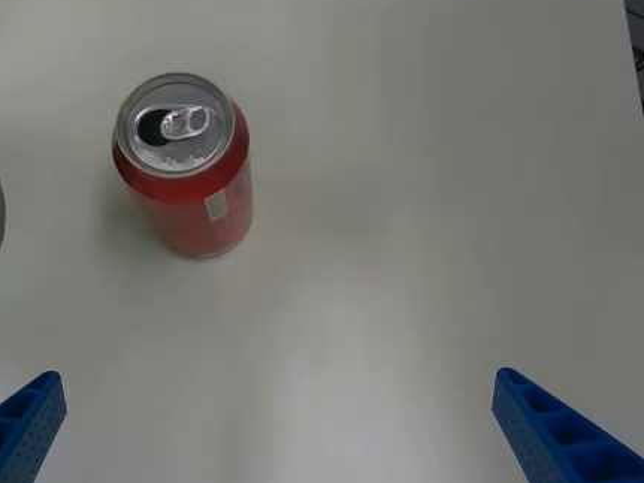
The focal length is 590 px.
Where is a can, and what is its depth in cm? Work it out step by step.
Position in the image: (183, 166)
Opposite edges: (117, 169), (247, 162)
Size in the image = sqrt((247 - 117)^2 + (169 - 162)^2) = 130 px
Real size ≈ 6.1 cm
Depth = focal length * real size / size in the image = 590 * 6.1 / 130 = 27.7 cm
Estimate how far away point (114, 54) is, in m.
0.429
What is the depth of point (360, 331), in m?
0.366
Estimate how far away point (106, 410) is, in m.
0.346
